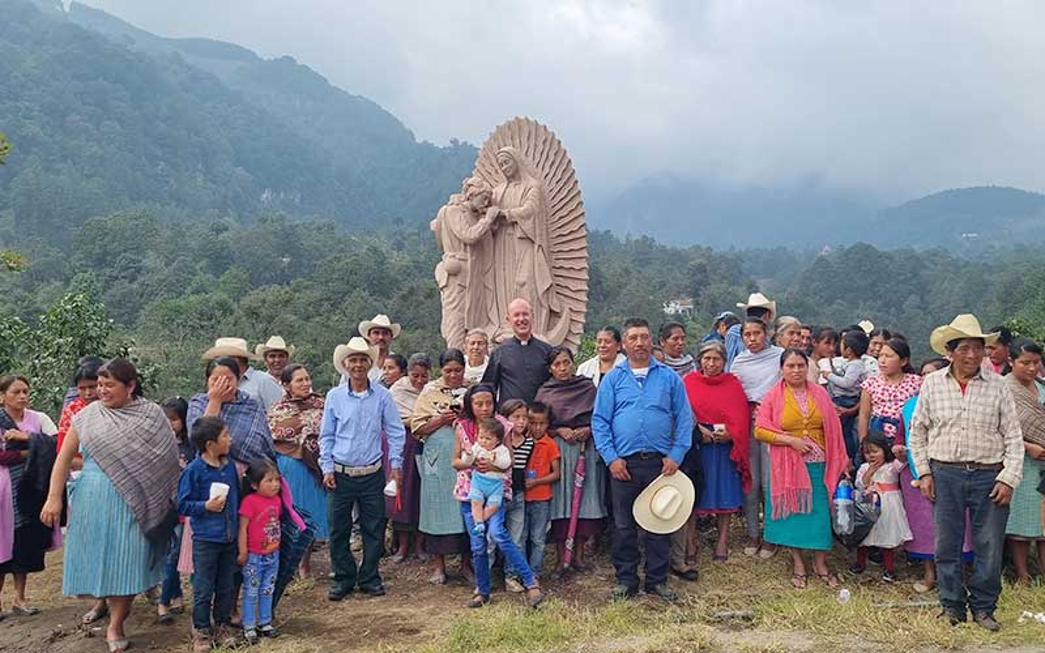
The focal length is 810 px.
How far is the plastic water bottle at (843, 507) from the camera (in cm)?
502.3
